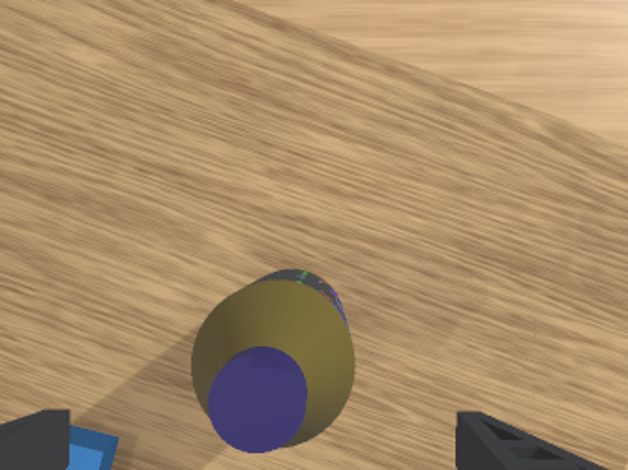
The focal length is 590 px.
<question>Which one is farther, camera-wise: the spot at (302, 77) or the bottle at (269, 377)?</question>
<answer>the spot at (302, 77)</answer>
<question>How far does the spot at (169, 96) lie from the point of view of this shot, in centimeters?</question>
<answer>approx. 37.4 cm</answer>
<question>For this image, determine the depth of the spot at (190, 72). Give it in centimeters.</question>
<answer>approx. 37.4 cm</answer>
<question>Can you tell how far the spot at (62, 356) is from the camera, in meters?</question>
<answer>approx. 0.373 m</answer>
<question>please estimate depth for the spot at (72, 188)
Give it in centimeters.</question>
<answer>approx. 37.4 cm</answer>
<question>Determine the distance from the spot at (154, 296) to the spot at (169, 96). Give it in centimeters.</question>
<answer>approx. 12.7 cm</answer>
